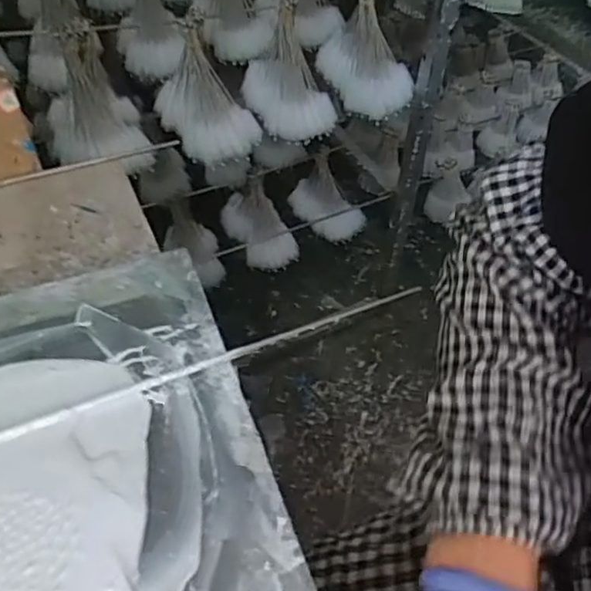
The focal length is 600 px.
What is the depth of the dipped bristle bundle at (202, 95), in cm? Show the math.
Edge pixels: (184, 28), (259, 142)
Real size ~ 20.4 cm
Size in pixels = sqrt((259 - 184)**2 + (142 - 28)**2) = 136 px
Distance from the camera = focal length * real size / size in pixels = 600 * 20.4 / 136 = 90.0 cm
